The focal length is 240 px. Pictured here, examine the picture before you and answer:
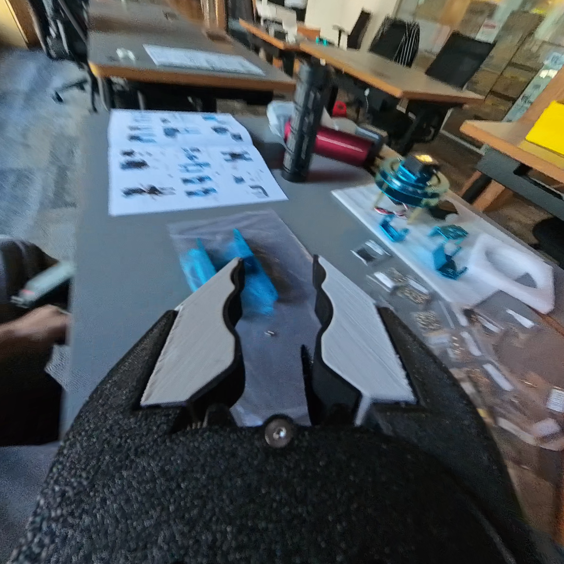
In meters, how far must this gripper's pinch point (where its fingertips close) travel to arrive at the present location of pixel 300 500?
0.123

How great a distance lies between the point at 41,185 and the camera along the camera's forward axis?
1.472 meters

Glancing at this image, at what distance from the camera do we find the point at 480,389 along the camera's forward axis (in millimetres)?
264

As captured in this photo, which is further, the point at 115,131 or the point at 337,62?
the point at 337,62

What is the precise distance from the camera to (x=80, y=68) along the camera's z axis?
111.92 inches

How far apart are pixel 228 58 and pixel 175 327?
1.491m

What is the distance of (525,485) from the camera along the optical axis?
0.211 m

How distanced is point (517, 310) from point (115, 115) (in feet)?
2.845

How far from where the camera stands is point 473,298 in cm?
35.0

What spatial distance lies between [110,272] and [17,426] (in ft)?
0.812

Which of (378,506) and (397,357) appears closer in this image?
(378,506)

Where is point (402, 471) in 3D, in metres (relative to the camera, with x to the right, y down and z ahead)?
(0.023, 0.037, 0.046)

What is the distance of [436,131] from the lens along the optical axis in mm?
2014

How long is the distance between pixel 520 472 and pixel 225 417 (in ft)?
1.039

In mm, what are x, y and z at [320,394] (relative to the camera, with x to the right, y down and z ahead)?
(13, 37, 78)

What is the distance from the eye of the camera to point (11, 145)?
1684 mm

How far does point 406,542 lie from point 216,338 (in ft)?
0.209

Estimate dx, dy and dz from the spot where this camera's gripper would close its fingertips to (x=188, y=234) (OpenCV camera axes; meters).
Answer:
(-0.132, -0.053, 0.186)

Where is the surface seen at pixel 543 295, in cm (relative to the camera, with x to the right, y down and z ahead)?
(39.3, 2.1, 35.6)

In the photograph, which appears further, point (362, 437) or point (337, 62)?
point (337, 62)

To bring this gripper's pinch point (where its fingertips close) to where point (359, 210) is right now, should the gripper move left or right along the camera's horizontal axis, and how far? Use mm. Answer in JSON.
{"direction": "right", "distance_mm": 149}

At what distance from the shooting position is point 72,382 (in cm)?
21.0

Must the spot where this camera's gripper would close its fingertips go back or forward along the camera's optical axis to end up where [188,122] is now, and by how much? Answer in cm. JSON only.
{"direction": "forward", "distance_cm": 41.1}

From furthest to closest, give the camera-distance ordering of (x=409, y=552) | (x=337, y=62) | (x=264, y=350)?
(x=337, y=62) > (x=264, y=350) > (x=409, y=552)

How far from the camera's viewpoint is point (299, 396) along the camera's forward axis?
0.231 meters

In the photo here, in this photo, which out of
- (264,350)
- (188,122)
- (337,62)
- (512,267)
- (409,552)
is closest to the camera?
(409,552)
